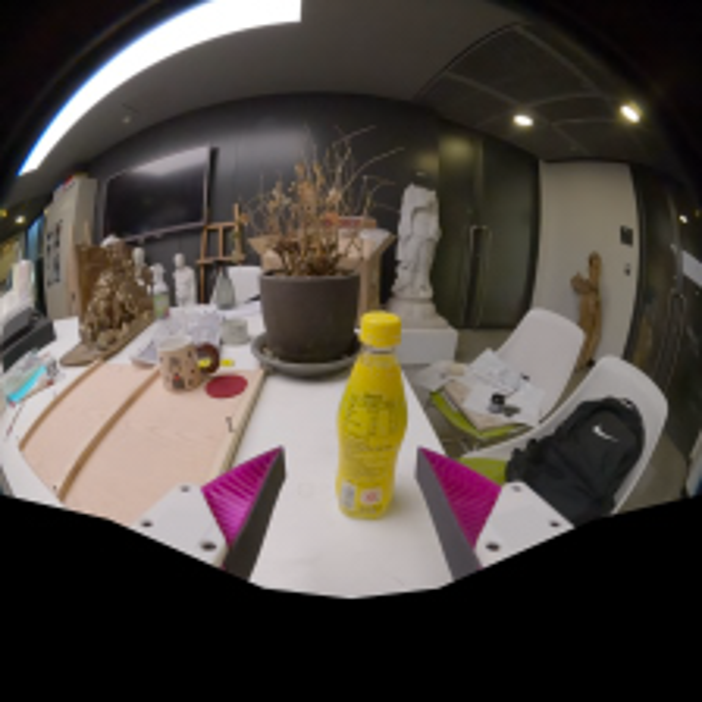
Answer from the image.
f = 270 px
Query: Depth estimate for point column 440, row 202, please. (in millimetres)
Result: around 2641 millimetres
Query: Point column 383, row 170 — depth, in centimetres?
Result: around 229 centimetres
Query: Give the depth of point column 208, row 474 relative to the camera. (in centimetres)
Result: around 30 centimetres
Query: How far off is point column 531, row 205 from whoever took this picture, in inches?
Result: around 109 inches
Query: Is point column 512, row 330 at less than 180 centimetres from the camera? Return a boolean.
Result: false
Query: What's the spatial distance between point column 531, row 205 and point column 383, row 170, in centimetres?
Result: around 223 centimetres
